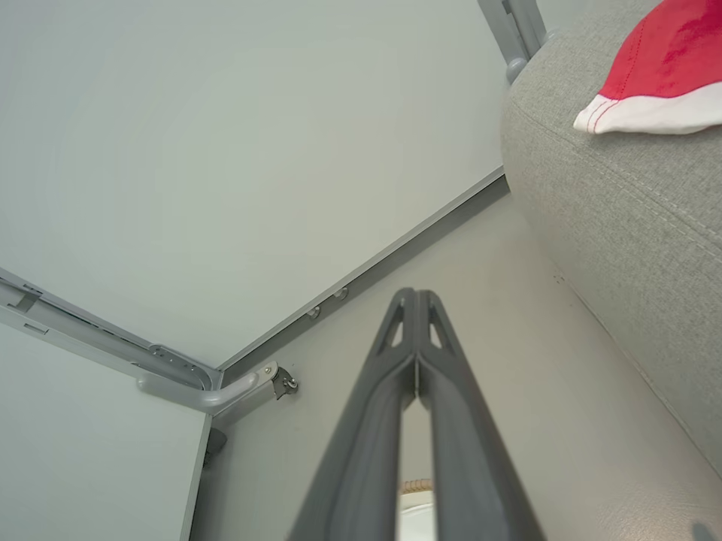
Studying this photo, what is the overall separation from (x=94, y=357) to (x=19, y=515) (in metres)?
0.316

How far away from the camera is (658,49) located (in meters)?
0.213

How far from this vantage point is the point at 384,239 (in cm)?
84.0

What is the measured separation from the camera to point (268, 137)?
2.262 feet

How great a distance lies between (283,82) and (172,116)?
19.3 cm

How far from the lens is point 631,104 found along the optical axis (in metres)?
0.218

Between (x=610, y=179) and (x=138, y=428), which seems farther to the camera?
(x=138, y=428)

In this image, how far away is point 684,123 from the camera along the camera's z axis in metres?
0.181

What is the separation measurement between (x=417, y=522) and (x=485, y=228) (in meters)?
0.598

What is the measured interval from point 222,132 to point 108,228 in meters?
0.314

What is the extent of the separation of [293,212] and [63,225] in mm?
434

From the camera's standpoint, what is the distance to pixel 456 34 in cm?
60.7

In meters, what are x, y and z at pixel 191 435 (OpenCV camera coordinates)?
(-0.391, 0.382, 0.866)

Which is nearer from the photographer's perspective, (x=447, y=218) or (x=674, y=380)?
(x=674, y=380)

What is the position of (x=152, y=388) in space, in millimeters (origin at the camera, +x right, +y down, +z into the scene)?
(-463, 263, 850)

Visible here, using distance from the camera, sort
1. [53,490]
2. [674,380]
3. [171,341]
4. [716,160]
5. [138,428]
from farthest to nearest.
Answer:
[171,341]
[138,428]
[53,490]
[674,380]
[716,160]

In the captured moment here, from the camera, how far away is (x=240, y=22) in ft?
1.916

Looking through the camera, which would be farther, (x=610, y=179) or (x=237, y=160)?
(x=237, y=160)

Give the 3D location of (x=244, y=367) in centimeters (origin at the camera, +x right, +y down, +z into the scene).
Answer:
(-34.5, 28.8, 112.2)

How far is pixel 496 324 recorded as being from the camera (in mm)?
628

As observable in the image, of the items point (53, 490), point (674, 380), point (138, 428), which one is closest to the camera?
point (674, 380)

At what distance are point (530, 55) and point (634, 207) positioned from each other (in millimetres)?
549

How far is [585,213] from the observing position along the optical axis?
26.2 centimetres
